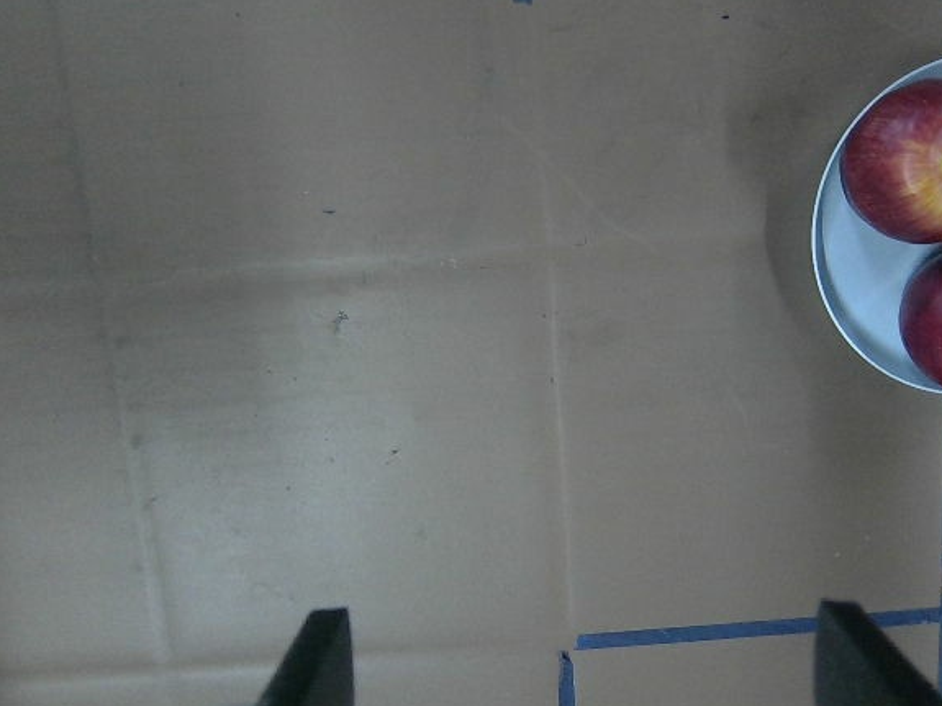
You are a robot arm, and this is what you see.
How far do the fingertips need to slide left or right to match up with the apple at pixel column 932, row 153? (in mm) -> right: 178
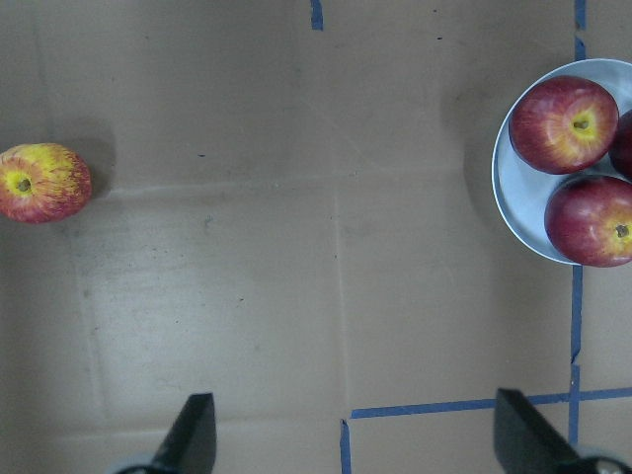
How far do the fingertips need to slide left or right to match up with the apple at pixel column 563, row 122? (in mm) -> right: 178
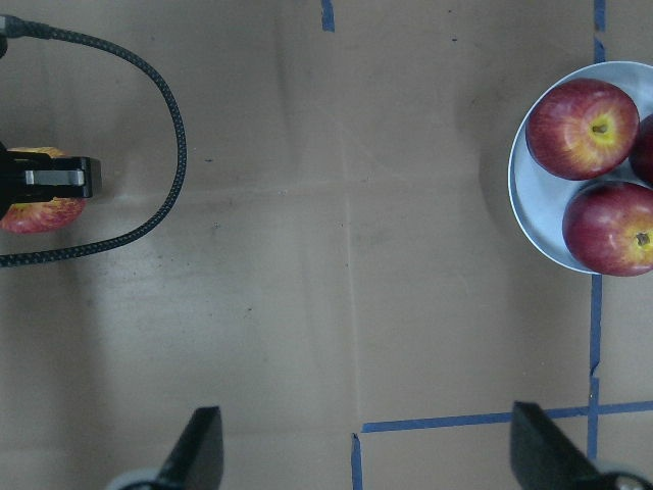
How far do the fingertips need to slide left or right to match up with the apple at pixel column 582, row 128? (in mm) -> right: 178
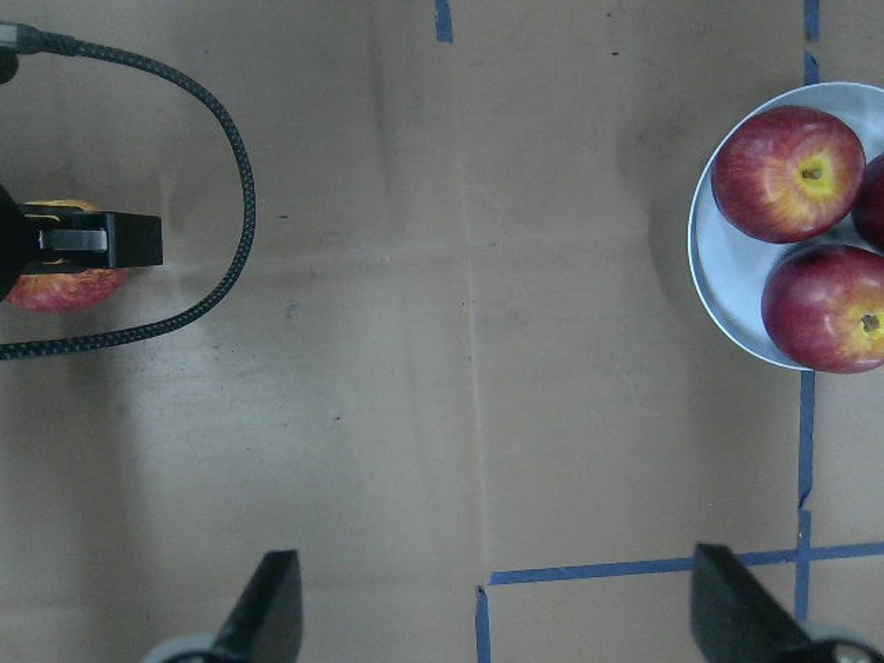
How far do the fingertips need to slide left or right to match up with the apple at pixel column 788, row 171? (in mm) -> right: 178
